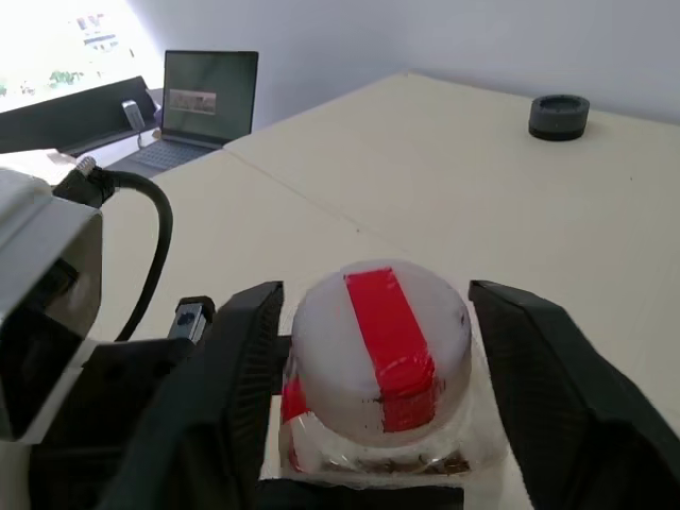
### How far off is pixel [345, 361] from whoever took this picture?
Around 0.078 metres

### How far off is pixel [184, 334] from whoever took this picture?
Around 0.144 metres

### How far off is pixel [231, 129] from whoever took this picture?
Around 0.918 metres

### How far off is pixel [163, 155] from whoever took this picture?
Around 0.960 metres

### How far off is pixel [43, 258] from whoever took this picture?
Around 0.085 metres

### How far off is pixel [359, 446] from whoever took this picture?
Around 0.089 metres

